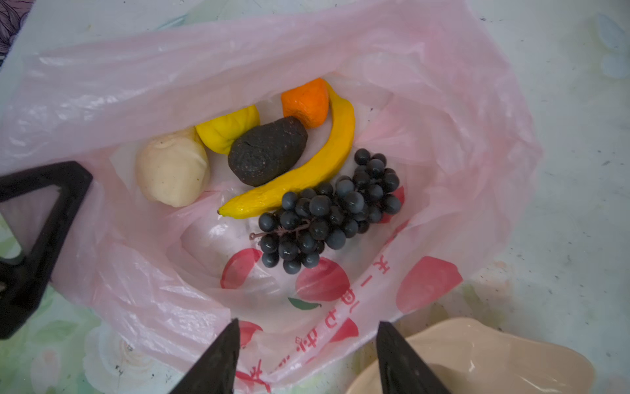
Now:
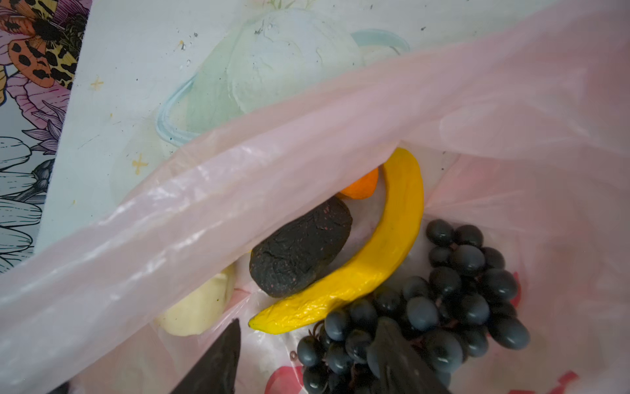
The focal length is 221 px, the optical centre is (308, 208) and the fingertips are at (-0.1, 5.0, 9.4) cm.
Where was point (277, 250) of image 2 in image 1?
[253, 142]
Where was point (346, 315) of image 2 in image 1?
[297, 194]
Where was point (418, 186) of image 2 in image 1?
[352, 122]
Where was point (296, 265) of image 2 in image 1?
[266, 153]
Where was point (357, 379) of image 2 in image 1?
[300, 233]
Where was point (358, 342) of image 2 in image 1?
[304, 203]
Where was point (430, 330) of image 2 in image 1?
[349, 192]
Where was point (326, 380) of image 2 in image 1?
[277, 242]
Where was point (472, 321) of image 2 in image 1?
[373, 197]
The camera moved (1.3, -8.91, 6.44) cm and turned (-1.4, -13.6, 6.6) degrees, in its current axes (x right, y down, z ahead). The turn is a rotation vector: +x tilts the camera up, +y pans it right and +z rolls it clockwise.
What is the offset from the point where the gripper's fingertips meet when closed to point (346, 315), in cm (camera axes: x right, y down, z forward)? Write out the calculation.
Match in image 1: (297, 194)
Lens distortion: small
Corrected for the turn = (297, 194) rotated by (1.4, 13.6, -6.6) degrees = (348, 187)
Parallax in y = 187 − 315 = -128 px
Pixels from centre = 187 − 208 = -21 px
Depth = (focal length × move down − pixels from centre × move ahead) / parallax = (221 × (-8.91) − (-21) × 6.44) / (-128) = (-1969.11 − (-135.24)) / (-128) = -1833.87 / (-128) = 14.3 cm
Right of the camera ≈ 2.5 cm
Down from the camera ≈ 6.5 cm
Offset = (right, down, depth) − fingertips = (2.5, 6.5, 14.3) − (-0.1, 5.0, 9.4) = (2.6, 1.5, 4.9) cm
Would closing now pinch that exact spot? no
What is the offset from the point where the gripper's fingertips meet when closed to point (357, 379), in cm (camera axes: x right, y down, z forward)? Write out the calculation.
Match in image 1: (300, 233)
Lens distortion: small
Corrected for the turn = (300, 233) rotated by (1.4, 13.6, -6.6) degrees = (356, 226)
Parallax in y = 226 − 379 = -153 px
Pixels from centre = 226 − 208 = 18 px
Depth = (focal length × move down − pixels from centre × move ahead) / parallax = (221 × (-8.91) − 18 × 6.44) / (-153) = (-1969.11 − 115.92) / (-153) = -2085.03 / (-153) = 13.6 cm
Right of the camera ≈ 3.0 cm
Down from the camera ≈ 9.8 cm
Offset = (right, down, depth) − fingertips = (3.0, 9.8, 13.6) − (-0.1, 5.0, 9.4) = (3.1, 4.8, 4.2) cm
Would closing now pinch that exact spot? no
